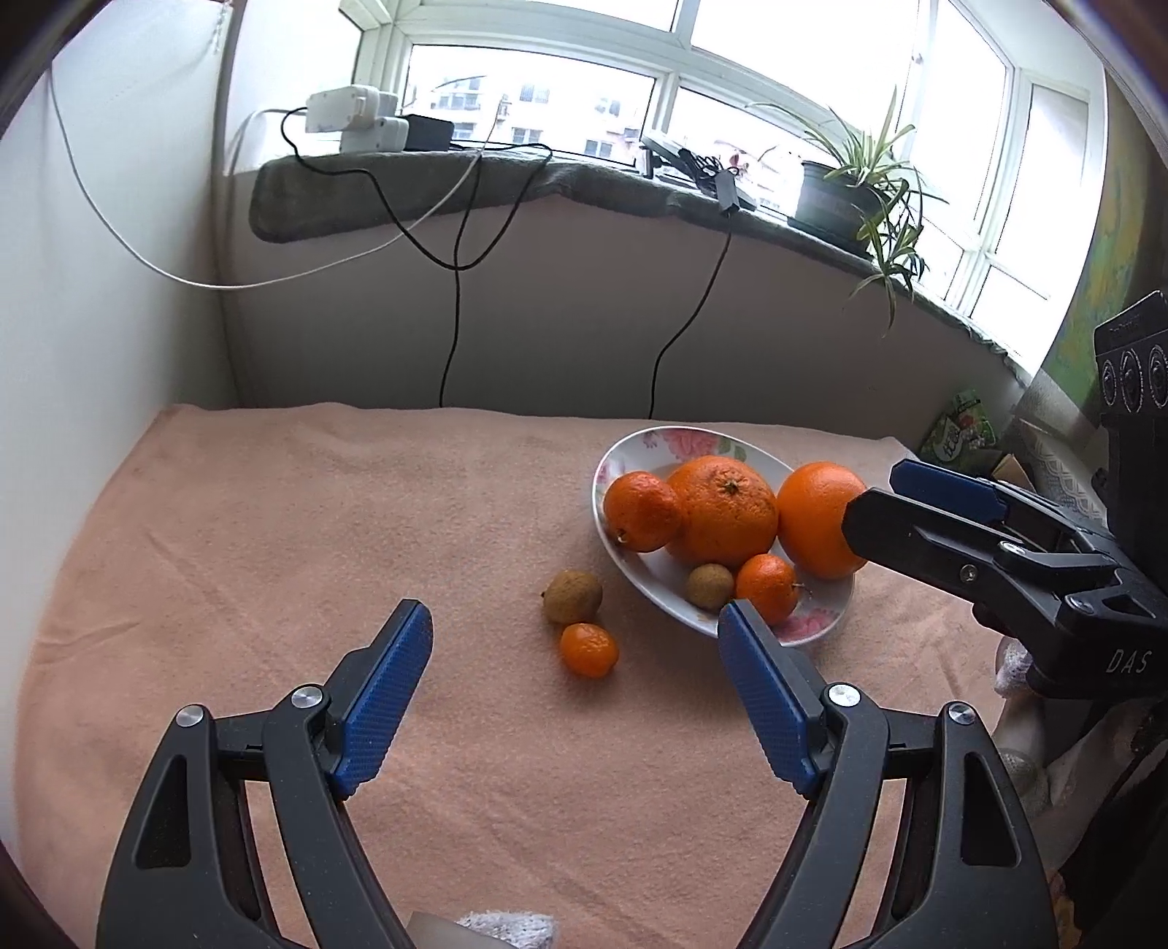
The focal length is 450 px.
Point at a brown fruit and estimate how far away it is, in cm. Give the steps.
Pixel: (574, 594)
Edges: (543, 599), (602, 594)
Apparent size = √((602 − 543)² + (599 − 594)²) = 59 px
Physical size ≈ 2.9 cm
Distance from the camera = focal length × physical size / apparent size = 450 × 2.9 / 59 = 22.1 cm
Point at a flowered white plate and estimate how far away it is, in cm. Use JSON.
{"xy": [655, 450], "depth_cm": 30.6}
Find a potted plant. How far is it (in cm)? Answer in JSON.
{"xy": [866, 206], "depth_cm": 40.5}
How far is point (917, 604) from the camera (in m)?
0.27
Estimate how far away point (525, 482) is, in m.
0.29
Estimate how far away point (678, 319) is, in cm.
47.1
